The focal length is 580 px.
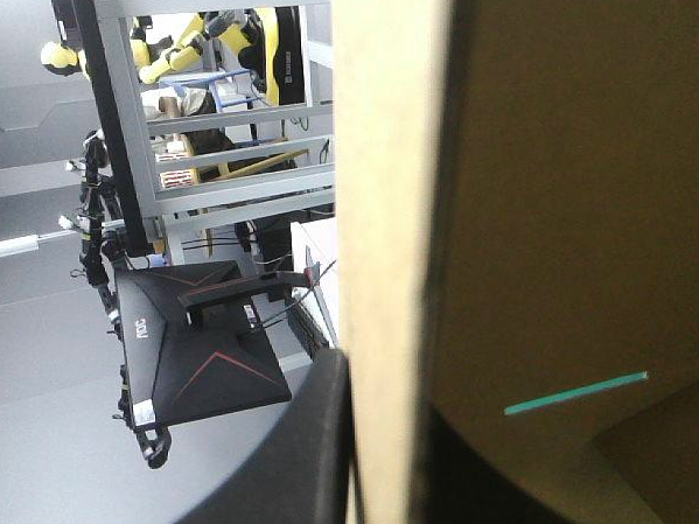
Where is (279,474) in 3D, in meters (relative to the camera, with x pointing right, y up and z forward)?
(-0.009, -0.027, 0.075)

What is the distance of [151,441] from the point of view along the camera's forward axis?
8.420ft

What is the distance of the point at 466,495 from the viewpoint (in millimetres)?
68

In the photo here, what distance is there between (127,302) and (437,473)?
2.222 meters

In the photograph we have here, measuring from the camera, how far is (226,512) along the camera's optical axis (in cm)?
6.6

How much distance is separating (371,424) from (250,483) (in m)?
0.025

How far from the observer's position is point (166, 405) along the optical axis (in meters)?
1.633

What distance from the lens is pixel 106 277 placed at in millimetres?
2568

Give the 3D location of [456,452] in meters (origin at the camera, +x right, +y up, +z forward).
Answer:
(0.014, -0.025, 0.079)

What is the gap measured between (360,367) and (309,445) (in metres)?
0.020

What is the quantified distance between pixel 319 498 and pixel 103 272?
2.716 meters

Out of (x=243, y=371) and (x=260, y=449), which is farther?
(x=243, y=371)

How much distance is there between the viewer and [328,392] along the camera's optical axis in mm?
96

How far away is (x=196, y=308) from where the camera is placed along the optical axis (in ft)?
6.622

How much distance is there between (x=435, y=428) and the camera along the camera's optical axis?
86mm

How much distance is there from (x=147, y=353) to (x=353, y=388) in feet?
6.197

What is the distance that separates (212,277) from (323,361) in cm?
224.5

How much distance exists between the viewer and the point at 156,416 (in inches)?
63.06

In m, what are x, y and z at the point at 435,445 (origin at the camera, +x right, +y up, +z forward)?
(0.012, -0.025, 0.081)
